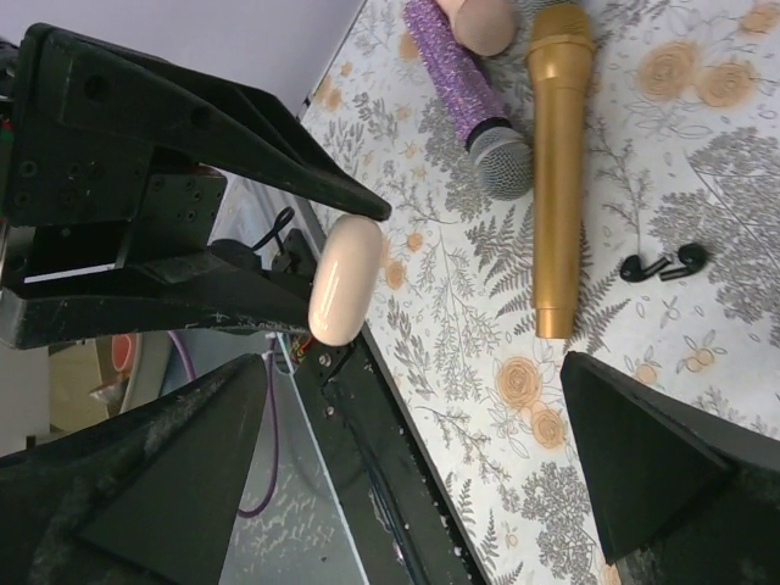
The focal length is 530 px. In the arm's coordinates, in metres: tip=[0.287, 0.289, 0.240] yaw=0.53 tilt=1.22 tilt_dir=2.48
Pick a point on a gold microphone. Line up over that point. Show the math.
Gold microphone: pixel (561, 54)
Going straight down, the gripper lands at: (702, 379)
Offset right in the picture ≈ -0.054 m
Offset up in the picture ≈ 0.219 m
Picture right, in the arm's axes = (cos(yaw), sin(yaw)) = (cos(0.53), sin(0.53)) = (0.863, 0.506)
Picture up, in the arm's axes = (-sin(yaw), cos(yaw)) = (-0.506, 0.863)
Move = offset right * picture right + offset up * picture up = -0.054 * (0.863, 0.506) + 0.219 * (-0.506, 0.863) = (-0.157, 0.162) m
Target = tip + move = (0.287, 0.289) + (-0.157, 0.162) = (0.130, 0.451) m
Distance to move = sqrt((-0.157)^2 + 0.162^2) = 0.226 m
Already lined up (within 0.02 m)? 0.226 >= 0.02, so no
